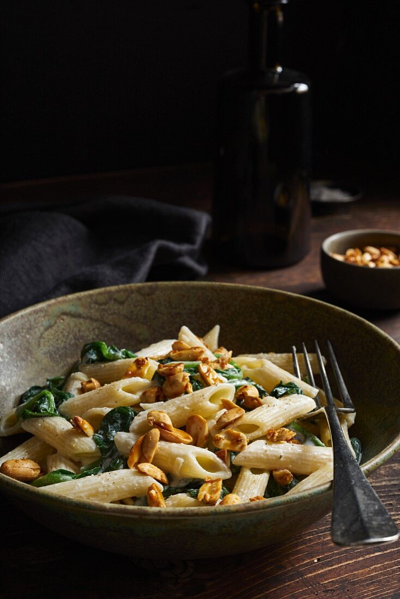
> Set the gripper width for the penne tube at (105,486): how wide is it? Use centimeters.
About 1.2 centimeters
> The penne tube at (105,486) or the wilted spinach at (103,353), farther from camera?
The wilted spinach
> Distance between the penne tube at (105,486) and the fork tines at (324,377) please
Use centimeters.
About 12.1 centimeters
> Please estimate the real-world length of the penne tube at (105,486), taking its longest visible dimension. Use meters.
About 0.046 meters
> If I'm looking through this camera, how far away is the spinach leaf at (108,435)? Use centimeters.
About 44.9 centimeters
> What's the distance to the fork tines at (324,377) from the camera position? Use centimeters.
About 47.8 centimeters
